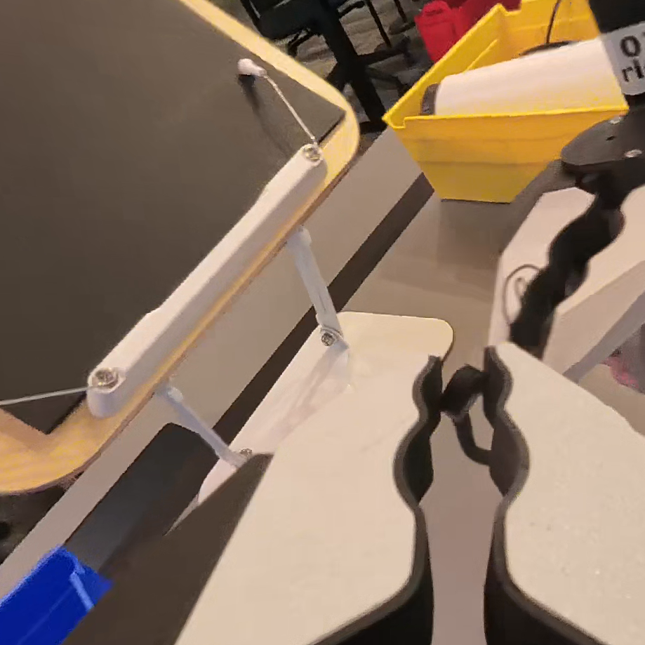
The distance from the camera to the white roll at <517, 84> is 49.8 centimeters.
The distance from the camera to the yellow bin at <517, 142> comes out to 47.8 centimeters.
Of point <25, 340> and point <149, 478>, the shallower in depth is point <25, 340>.
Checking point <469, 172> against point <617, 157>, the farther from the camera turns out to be point <469, 172>.
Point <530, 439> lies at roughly 8.9 centimeters from the camera.
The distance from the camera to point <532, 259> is 18.3 centimeters.
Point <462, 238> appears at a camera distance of 56.4 centimeters.
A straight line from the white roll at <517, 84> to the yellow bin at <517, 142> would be 5.8 centimeters long.
